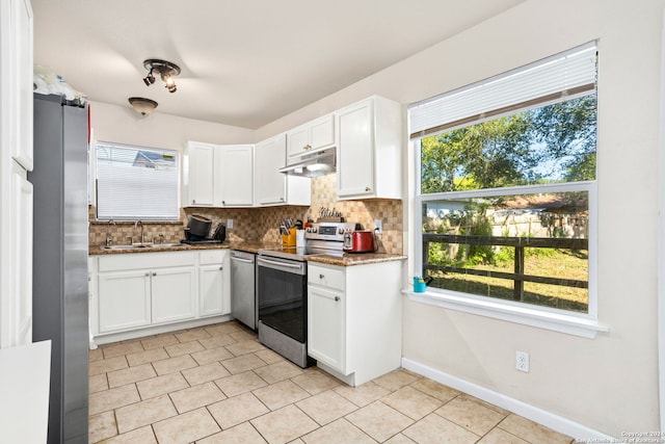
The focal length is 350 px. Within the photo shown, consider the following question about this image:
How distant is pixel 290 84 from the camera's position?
11.1 feet

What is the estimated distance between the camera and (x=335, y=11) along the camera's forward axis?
222 centimetres

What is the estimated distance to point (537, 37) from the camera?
2.08m

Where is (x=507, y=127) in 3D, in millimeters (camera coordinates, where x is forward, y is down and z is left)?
(2330, -631, -1169)

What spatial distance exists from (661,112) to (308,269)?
227cm

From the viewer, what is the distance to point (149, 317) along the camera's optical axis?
356 cm

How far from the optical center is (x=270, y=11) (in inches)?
87.7

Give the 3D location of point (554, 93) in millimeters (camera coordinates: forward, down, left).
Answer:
(2047, -756, -1301)

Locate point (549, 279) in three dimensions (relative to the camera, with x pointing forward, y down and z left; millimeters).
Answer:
(2127, 348, -1320)

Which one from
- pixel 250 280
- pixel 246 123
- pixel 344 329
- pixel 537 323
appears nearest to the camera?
pixel 537 323

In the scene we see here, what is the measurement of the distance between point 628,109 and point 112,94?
14.0 ft

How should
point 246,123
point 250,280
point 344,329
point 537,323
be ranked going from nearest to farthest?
point 537,323 < point 344,329 < point 250,280 < point 246,123

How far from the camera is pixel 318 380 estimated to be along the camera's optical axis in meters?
2.62

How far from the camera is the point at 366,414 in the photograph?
215 cm

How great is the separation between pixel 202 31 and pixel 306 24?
74cm

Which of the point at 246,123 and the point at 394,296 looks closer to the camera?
the point at 394,296

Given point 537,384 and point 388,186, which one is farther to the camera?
point 388,186

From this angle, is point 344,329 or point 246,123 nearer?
point 344,329

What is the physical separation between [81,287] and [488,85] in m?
2.68

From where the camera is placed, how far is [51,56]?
2793mm

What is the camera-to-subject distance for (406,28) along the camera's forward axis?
2.40 m

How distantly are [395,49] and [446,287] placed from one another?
188cm

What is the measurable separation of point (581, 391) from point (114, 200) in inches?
179
